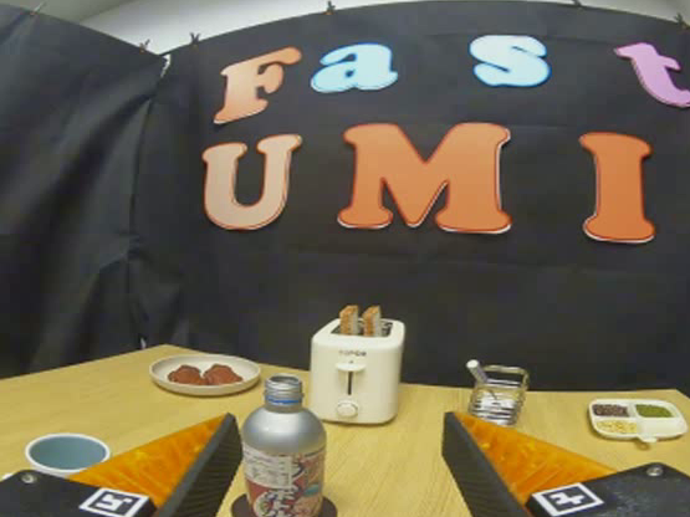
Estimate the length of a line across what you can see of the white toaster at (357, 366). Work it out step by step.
Real size ≈ 13.0 cm
Edge pixels: (310, 362), (400, 370)
Size in the image = √((400 - 310)² + (370 - 362)²) = 90 px
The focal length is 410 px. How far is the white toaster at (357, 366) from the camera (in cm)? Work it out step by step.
Depth = focal length · real size / size in the image = 410 · 13.0 / 90 = 59.2 cm
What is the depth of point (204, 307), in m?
1.096
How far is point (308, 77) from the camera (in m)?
0.933
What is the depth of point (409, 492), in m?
0.380
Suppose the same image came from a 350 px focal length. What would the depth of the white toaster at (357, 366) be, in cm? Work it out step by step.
Depth = focal length · real size / size in the image = 350 · 13.0 / 90 = 50.6 cm
